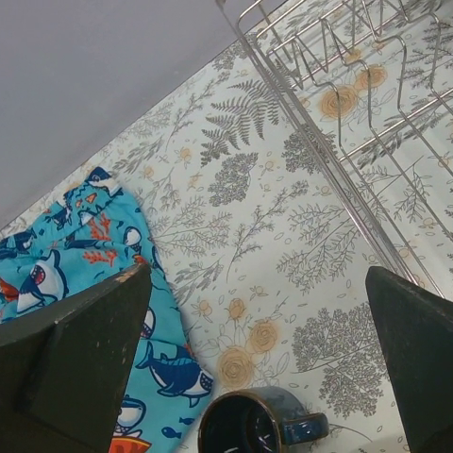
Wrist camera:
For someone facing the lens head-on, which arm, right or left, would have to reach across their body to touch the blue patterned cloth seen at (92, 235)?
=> left
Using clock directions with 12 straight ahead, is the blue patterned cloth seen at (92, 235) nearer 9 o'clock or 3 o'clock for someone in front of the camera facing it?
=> 3 o'clock
